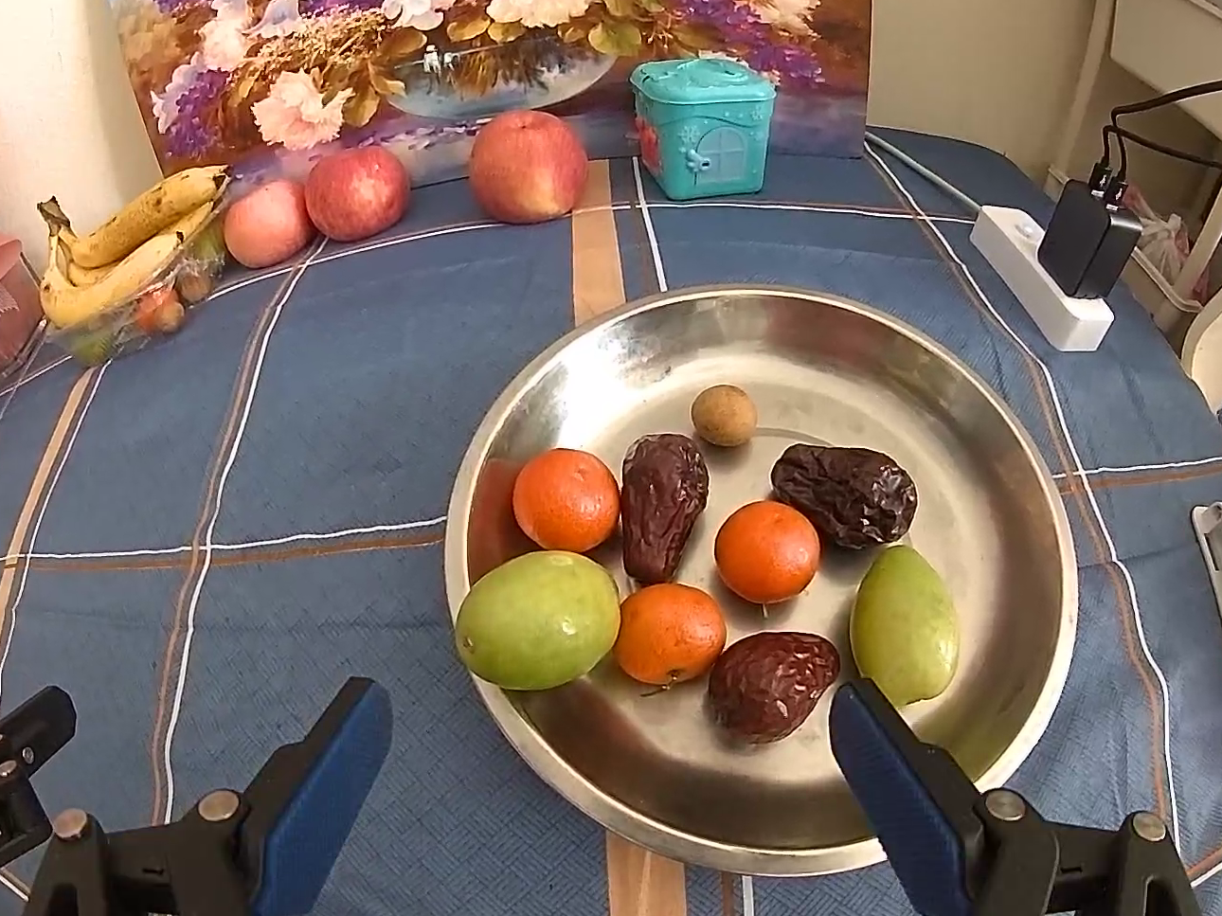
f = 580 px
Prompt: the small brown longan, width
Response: 0.027 metres

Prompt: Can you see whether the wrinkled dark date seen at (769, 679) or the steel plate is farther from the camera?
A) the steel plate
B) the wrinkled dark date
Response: A) the steel plate

